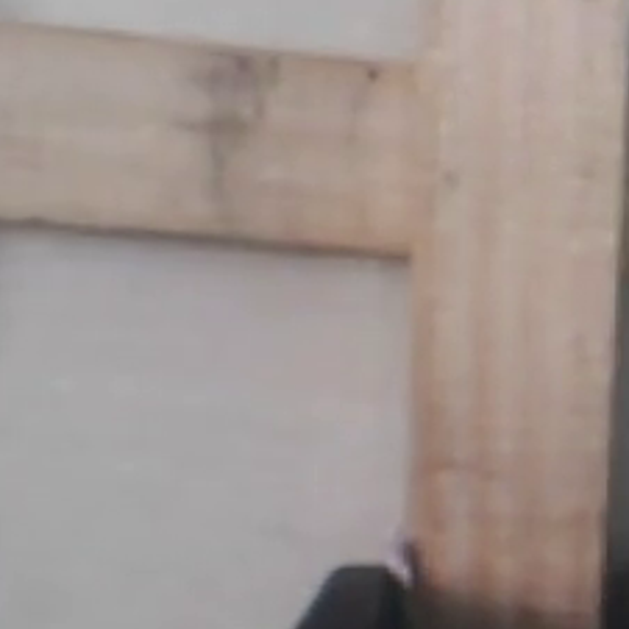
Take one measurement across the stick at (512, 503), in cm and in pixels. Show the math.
Actual size ≈ 1.5 cm
Endpoints: (413, 501), (605, 505)
Apparent size = √((605 - 413)² + (505 - 501)²) = 192 px
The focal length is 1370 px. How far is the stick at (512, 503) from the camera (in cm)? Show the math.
Depth = focal length × actual size / apparent size = 1370 × 1.5 / 192 = 10.7 cm
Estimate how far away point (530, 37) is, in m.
0.10
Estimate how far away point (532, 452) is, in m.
0.11
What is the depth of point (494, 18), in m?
0.10
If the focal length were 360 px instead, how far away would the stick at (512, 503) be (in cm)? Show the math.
Depth = focal length × actual size / apparent size = 360 × 1.5 / 192 = 2.8 cm
